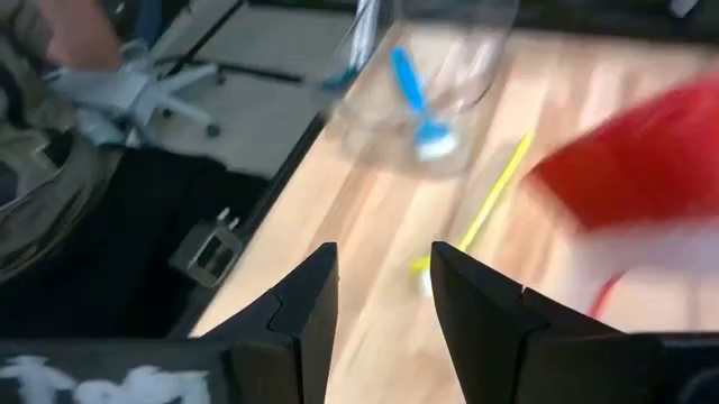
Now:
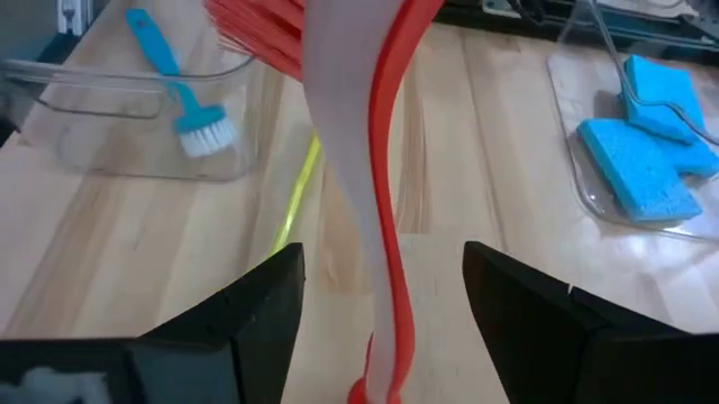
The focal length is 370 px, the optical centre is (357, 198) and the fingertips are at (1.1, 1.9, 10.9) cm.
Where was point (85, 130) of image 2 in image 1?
[357, 137]
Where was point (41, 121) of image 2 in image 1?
[336, 123]
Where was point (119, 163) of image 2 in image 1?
[374, 160]
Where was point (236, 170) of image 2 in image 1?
[450, 171]
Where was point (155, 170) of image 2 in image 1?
[396, 166]
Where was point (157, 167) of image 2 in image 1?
[397, 165]
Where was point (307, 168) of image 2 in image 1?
[501, 183]
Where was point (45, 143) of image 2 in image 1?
[336, 139]
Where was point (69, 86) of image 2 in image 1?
[349, 109]
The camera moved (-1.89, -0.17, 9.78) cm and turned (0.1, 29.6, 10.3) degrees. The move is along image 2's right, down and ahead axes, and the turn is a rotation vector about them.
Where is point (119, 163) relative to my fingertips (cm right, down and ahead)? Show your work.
Match in image 1: (374, 160)
Lens distortion: too large to triangulate
Estimated depth ≈ 25.6 cm
Right of the camera ≈ -16.7 cm
Down from the camera ≈ -2.5 cm
From the fingertips = (right, down, depth) - fingertips = (-16.7, -2.5, 25.6) - (1.1, 1.9, 10.9) = (-17.8, -4.4, 14.7) cm
Between the fingers? no
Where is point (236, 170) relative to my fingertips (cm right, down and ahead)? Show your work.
Match in image 1: (450, 171)
Lens distortion: small, but the shift is too small to rely on once the turn is undone
Estimated depth ≈ 27.5 cm
Right of the camera = (x - centre x) × depth / focal length = (236 - 357) × 27.5 / 370 = -9.0 cm
Down from the camera = (y - centre y) × depth / focal length = (170 - 198) × 27.5 / 370 = -2.1 cm
From the fingertips = (right, down, depth) - fingertips = (-9.0, -2.1, 27.5) - (1.1, 1.9, 10.9) = (-10.1, -4.0, 16.6) cm
Between the fingers? no
